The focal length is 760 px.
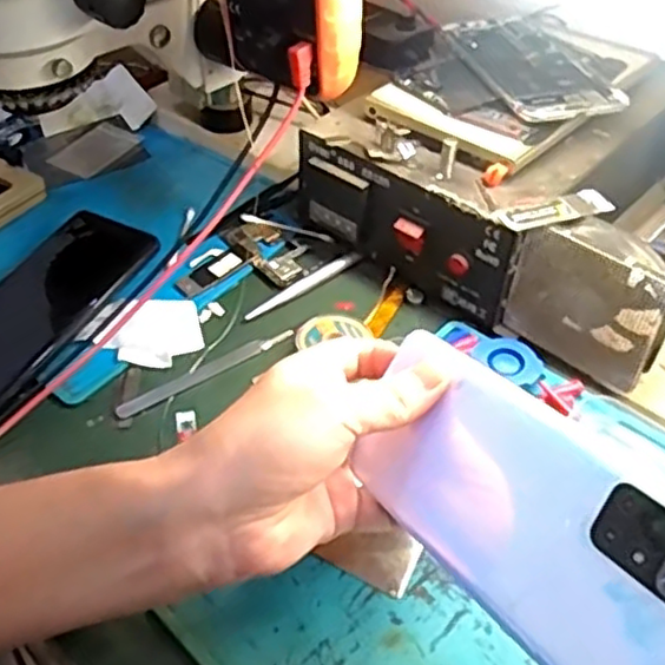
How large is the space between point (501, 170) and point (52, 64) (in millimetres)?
279

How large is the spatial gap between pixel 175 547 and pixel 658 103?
434mm

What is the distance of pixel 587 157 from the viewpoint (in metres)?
0.479

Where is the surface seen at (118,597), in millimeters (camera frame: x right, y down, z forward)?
(-84, 102, 305)

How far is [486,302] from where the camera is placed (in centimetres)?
47.9

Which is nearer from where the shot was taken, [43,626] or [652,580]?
[652,580]

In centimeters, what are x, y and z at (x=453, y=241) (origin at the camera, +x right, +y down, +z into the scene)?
(7.1, -5.6, 46.1)

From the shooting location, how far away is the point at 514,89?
482mm

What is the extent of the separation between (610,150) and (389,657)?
325 millimetres

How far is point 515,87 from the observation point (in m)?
0.482

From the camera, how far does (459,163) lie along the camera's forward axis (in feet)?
1.511

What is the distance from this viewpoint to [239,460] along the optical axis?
29.0 centimetres

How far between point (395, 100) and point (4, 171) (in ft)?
1.049

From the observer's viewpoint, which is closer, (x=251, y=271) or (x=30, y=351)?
(x=30, y=351)

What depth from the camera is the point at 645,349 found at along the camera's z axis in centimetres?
43.4

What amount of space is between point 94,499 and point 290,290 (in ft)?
0.769

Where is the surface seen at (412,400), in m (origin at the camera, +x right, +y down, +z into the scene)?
(0.032, 0.027, 0.335)

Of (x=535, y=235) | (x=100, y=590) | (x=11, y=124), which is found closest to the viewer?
(x=100, y=590)

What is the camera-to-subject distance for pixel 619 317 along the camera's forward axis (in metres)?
0.438

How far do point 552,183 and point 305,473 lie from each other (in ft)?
0.840

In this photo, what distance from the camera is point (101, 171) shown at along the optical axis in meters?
0.603

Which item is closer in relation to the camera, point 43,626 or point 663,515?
point 663,515

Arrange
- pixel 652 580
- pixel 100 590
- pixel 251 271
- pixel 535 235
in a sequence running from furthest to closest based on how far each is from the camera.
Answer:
pixel 251 271
pixel 535 235
pixel 100 590
pixel 652 580
